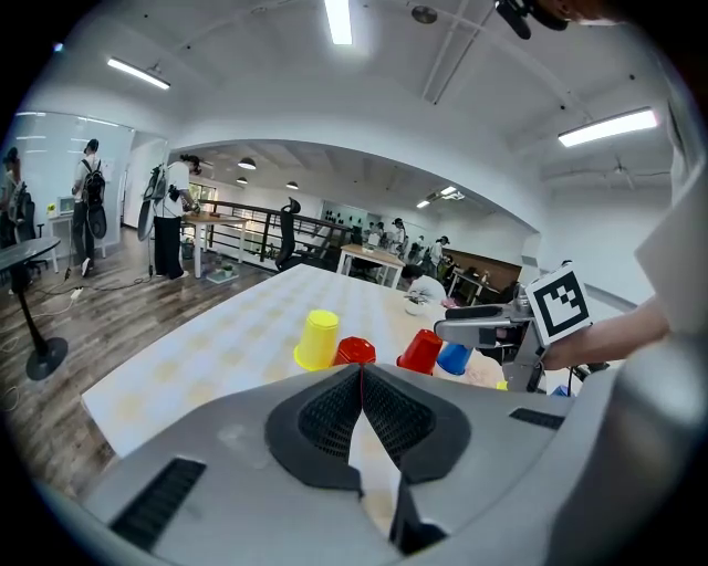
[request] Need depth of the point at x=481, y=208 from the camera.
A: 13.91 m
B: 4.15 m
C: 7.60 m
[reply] B: 4.15 m
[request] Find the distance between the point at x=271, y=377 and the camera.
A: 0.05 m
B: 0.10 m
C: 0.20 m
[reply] C: 0.20 m
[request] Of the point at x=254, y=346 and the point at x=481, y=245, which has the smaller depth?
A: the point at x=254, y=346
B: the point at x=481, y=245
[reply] A: the point at x=254, y=346
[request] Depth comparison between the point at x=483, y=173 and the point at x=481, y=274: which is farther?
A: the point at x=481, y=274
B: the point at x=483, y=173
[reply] A: the point at x=481, y=274
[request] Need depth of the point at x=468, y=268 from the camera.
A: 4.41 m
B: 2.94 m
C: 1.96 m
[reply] A: 4.41 m
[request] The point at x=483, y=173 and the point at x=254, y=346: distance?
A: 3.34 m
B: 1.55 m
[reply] A: 3.34 m
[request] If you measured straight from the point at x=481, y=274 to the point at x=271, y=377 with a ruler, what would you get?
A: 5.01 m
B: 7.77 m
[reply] A: 5.01 m
